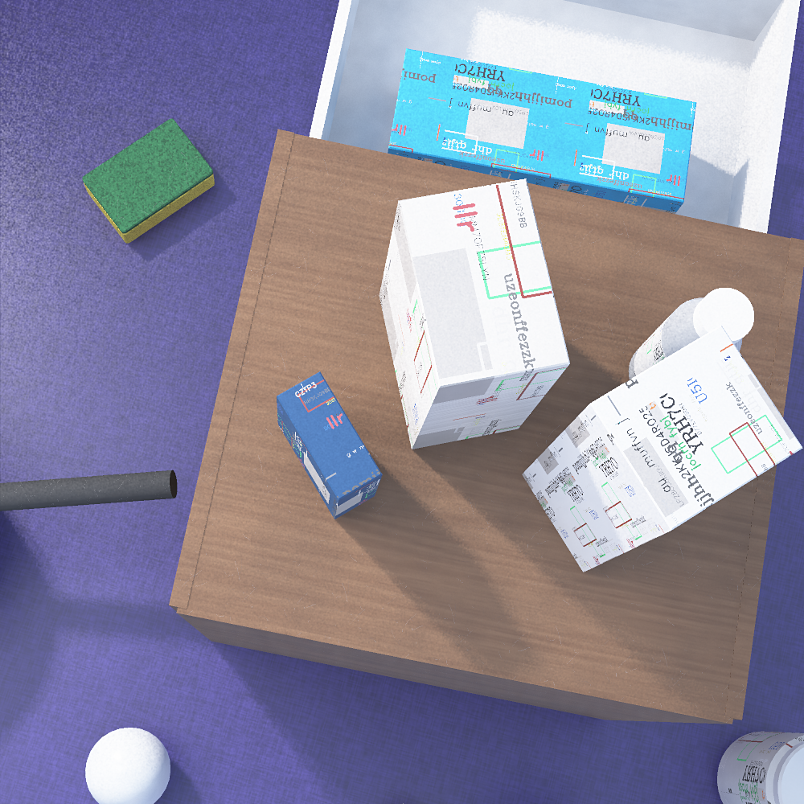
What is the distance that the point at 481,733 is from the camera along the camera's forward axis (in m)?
1.193

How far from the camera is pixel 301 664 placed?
3.918ft

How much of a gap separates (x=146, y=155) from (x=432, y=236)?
588 mm

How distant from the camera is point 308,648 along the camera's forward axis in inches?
38.14

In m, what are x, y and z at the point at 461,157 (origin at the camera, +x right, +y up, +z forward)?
(0.041, 0.166, 0.962)

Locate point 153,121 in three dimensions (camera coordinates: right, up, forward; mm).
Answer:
(-225, 255, 1287)

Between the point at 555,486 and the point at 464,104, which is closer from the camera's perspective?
the point at 555,486

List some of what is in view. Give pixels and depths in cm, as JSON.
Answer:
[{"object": "ball", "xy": [128, 768], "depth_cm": 110.3}]

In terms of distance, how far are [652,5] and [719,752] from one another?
2.023ft

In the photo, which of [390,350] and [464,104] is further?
[464,104]

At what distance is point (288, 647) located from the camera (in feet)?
3.345

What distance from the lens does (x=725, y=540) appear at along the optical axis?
87.9 centimetres

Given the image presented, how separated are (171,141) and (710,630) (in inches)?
26.00

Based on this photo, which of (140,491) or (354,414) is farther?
(140,491)

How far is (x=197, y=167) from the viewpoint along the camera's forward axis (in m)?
1.246

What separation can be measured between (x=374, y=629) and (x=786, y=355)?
31.6cm

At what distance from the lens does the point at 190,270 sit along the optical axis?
1.260 m

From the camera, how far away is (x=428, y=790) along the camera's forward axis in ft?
3.872
